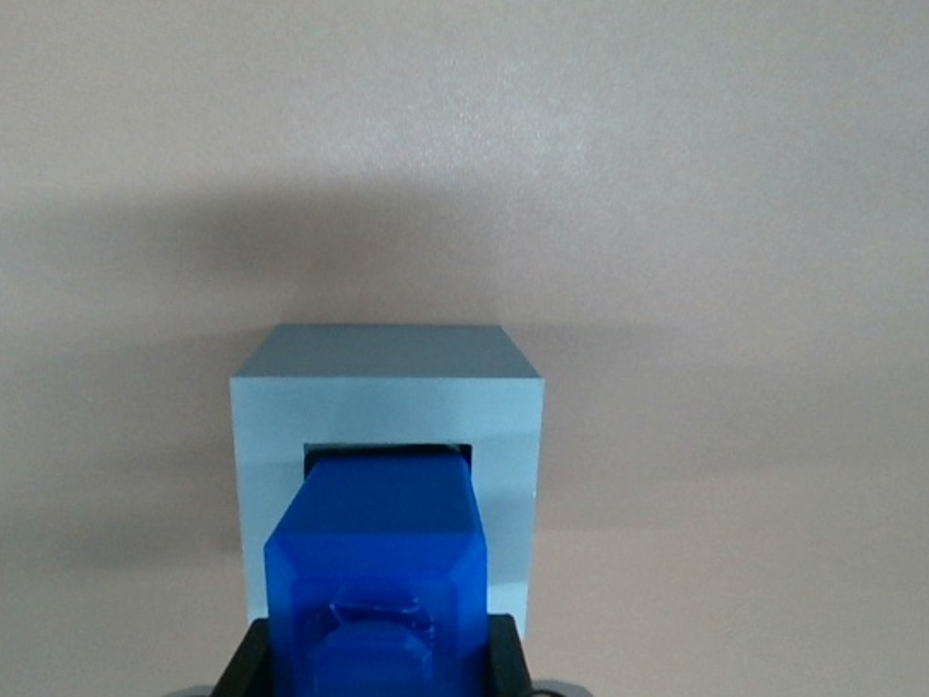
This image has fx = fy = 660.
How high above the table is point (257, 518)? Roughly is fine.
8 cm

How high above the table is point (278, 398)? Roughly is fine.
8 cm

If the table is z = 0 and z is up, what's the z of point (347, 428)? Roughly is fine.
8 cm

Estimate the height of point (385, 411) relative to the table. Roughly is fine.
8 cm

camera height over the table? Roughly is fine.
26 cm

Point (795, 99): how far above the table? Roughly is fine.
0 cm

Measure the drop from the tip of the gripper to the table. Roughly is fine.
13 cm

